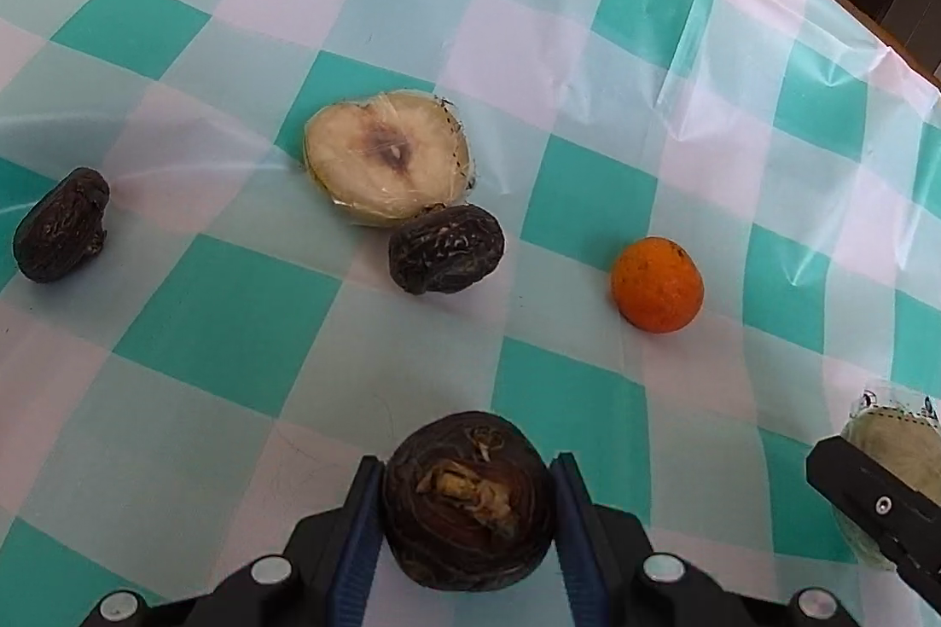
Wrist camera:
Let's figure out how wide the small orange is. Reply in plain English.
Answer:
Somewhere near 1.5 in.
Need the farther of the checked tablecloth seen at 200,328 and the round brown fruit seen at 467,507 from the camera. Reply in plain English.
Answer:
The checked tablecloth is the more distant one.
Depth of the wrapped half fruit seen at 388,157 from the viewer? Reply in plain English.
Answer:
Maybe 7.3 in.
Which one's nearer, the wrinkled dark fruit seen at 61,225 or the small orange? Reply in plain English.
Answer:
Closer: the wrinkled dark fruit
